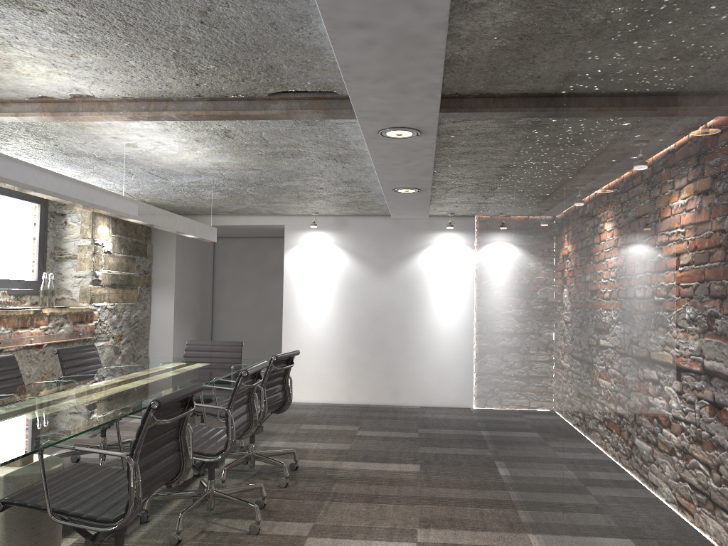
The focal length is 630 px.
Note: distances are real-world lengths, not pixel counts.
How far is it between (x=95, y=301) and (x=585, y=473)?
5.17m

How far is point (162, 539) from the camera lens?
309 centimetres

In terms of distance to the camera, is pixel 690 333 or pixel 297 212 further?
pixel 297 212

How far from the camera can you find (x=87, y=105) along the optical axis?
3092mm

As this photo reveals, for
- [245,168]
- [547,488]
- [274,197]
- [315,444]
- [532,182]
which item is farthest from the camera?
[274,197]

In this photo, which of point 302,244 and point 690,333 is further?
point 302,244

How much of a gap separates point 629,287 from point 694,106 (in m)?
0.59

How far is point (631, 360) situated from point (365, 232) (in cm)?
551

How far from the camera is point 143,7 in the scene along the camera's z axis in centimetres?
208

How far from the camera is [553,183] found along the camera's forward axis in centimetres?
290

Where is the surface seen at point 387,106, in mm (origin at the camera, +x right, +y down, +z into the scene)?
(98, -701, 2663)

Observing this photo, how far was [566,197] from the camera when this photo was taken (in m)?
2.63

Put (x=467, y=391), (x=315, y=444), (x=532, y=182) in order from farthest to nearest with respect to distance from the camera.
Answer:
(x=467, y=391)
(x=315, y=444)
(x=532, y=182)

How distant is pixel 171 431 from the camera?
2569mm

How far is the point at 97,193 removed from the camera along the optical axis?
3165 millimetres

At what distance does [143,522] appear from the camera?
3314 mm

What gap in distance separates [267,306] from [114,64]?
621 cm

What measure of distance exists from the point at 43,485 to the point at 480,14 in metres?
2.19

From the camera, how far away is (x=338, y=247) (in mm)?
7230

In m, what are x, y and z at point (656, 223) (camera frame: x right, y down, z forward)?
(0.75, -0.13, 1.62)

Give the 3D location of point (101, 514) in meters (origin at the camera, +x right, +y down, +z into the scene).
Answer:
(-0.93, 0.85, 2.22)

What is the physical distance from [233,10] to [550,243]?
5.64 feet

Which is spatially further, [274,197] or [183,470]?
[274,197]
